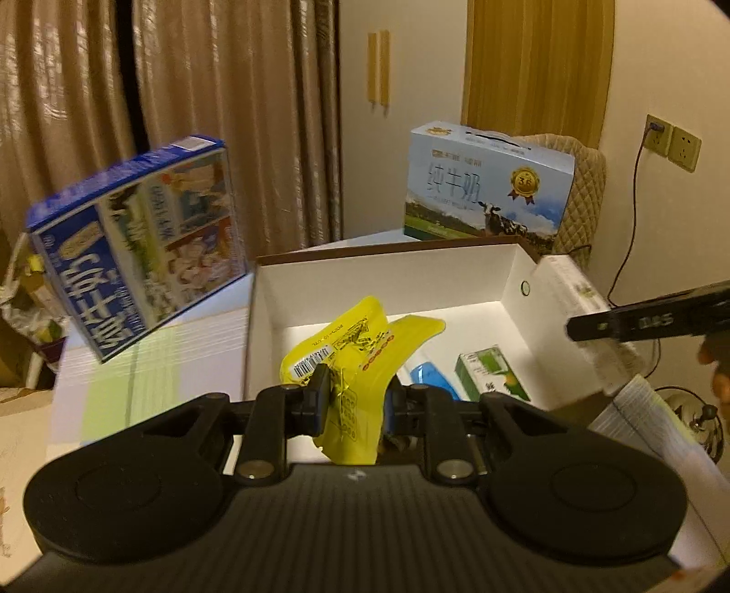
> How far from the camera would you say the surface at (161, 383) is, in mm?
371 mm
> is the surface at (384, 221) closer than 3000 mm to the camera
True or false?
true
> Find the depth of the surface at (454, 48). I need it in mm.
519 mm
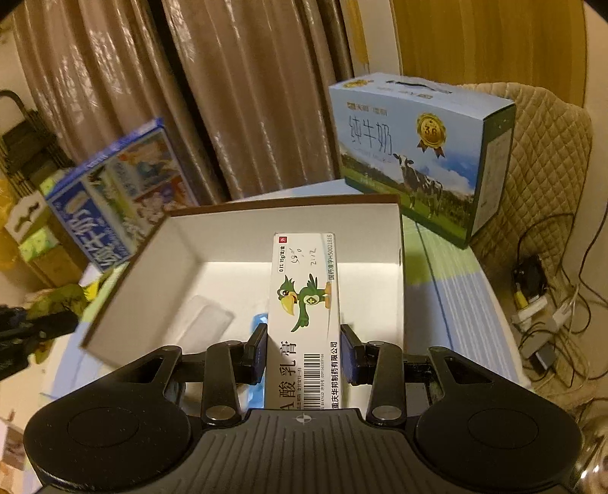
> How far from the camera would you say the surface at (412, 130) is, in mm?
330 mm
> is the surface at (174, 53) closer than 1900 mm to the camera
True or false?
true
> Find the depth of the surface at (140, 71). I need it in mm.
988 mm
